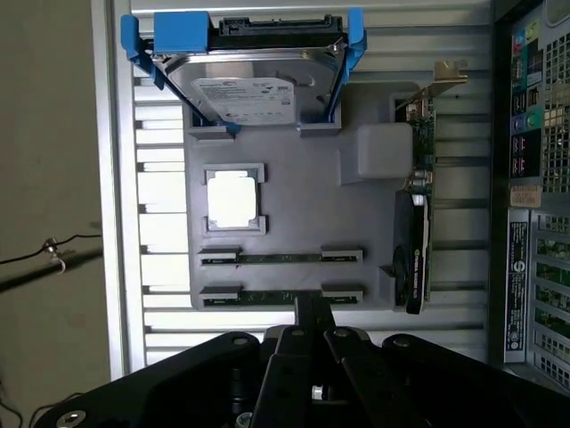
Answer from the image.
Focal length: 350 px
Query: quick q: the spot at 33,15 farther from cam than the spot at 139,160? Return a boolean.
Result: True
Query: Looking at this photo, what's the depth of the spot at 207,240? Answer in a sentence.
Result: It's 328 millimetres away.
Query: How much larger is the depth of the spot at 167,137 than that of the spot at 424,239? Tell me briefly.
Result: Approximately 80 millimetres.
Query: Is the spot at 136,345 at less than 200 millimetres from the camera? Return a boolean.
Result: False
